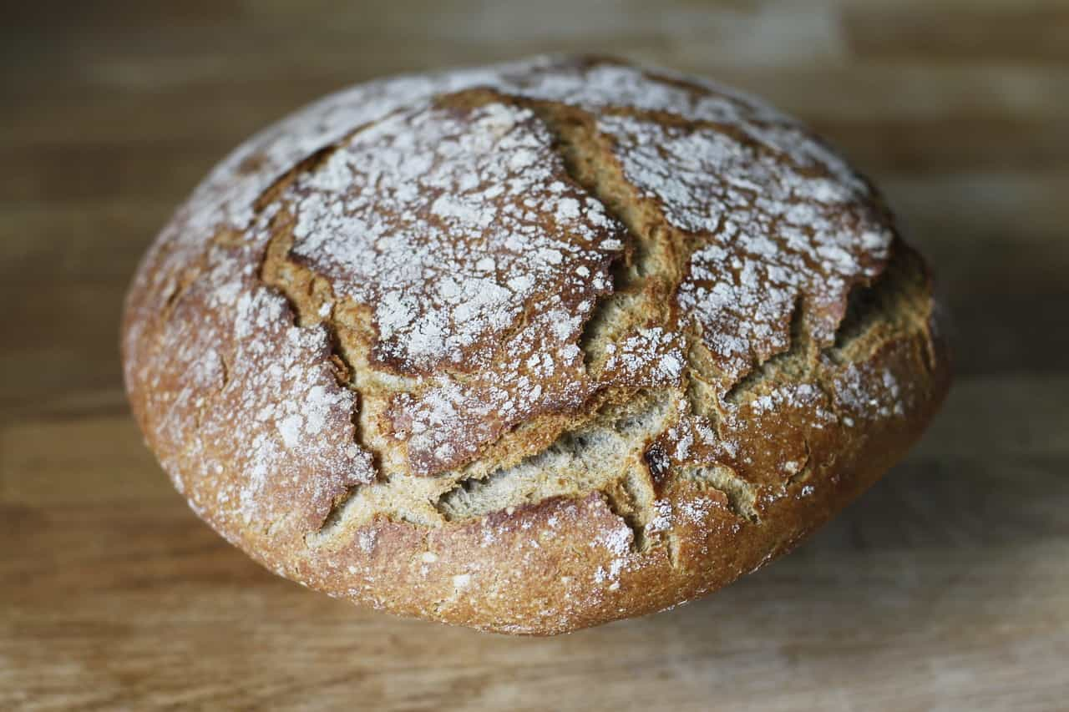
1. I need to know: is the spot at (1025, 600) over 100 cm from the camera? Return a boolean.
false
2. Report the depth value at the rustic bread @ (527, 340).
Maybe 42.2 cm.
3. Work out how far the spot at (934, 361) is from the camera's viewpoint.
It's roughly 46.3 cm from the lens.
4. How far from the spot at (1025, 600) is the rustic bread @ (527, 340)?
~21.0 cm
